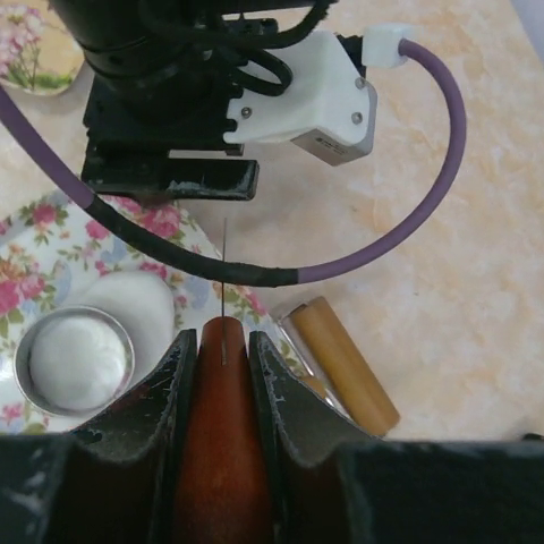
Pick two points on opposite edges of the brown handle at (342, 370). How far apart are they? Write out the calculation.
Real span ≈ 2.9 cm
Opposite edges: (329, 379), (363, 357)
Span in the image = sqrt((363 - 329)^2 + (379 - 357)^2) = 40 px
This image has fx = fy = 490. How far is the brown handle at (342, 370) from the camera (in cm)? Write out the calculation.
Depth = focal length * real span / span in the image = 490 * 2.9 / 40 = 35.5 cm
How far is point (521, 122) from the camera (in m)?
0.465
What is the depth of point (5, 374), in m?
0.321
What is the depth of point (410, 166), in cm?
42.6
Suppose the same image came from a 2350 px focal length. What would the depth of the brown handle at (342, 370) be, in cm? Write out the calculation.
Depth = focal length * real span / span in the image = 2350 * 2.9 / 40 = 170.4 cm
